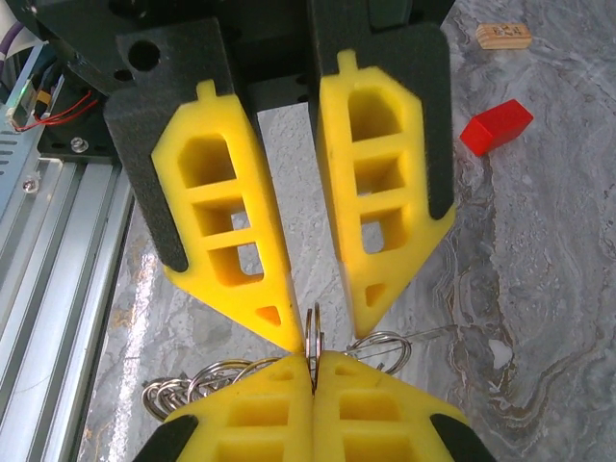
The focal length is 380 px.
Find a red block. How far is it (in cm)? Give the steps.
Location: (503, 122)
Edge pixels: (465, 143), (526, 110)
Size in the image = √((526 − 465)² + (143 − 110)²) = 69 px
Real size ≈ 6.7 cm
Distance from the camera = focal length × real size ÷ size in the image = 380 × 6.7 ÷ 69 = 36.9 cm
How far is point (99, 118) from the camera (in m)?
0.34
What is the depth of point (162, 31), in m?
0.07
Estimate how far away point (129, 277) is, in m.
0.28
